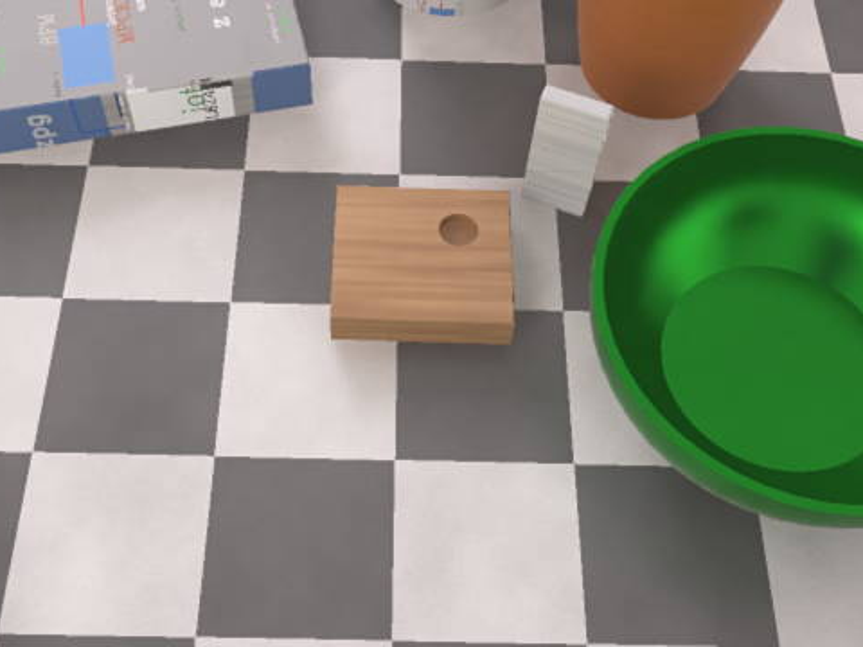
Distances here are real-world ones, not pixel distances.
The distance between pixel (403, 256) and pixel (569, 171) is 7 centimeters.
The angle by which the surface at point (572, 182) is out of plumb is 0°.
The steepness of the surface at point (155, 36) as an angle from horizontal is 0°.
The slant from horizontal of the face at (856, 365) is 0°.
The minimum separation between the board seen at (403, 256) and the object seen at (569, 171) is 1 centimeter.
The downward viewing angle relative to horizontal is 59°.
